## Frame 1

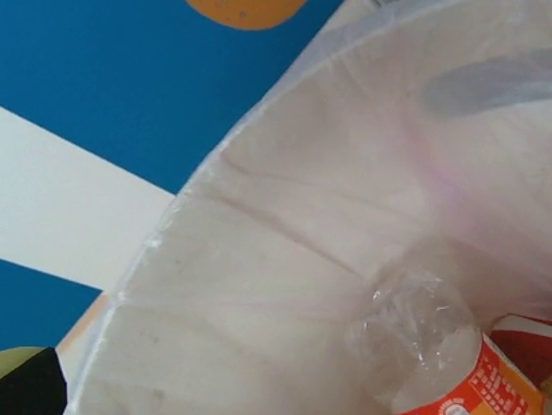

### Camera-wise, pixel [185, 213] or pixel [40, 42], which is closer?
Pixel [185, 213].

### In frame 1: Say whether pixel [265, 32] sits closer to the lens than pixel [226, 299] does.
Nope.

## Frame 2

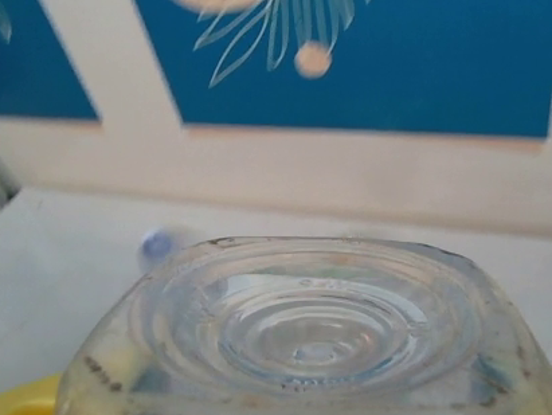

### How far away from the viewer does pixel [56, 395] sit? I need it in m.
0.075m.

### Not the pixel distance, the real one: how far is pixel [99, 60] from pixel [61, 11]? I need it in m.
0.064m.

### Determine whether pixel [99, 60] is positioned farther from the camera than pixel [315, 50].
Yep.

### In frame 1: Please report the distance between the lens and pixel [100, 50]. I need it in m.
0.402m.

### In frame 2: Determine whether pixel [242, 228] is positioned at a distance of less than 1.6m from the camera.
Yep.

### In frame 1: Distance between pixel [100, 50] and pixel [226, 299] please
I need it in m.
0.277m.

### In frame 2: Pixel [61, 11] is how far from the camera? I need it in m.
0.601m.

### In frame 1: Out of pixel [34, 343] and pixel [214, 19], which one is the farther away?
Pixel [34, 343].

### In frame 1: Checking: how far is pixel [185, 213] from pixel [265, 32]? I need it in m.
0.304m.

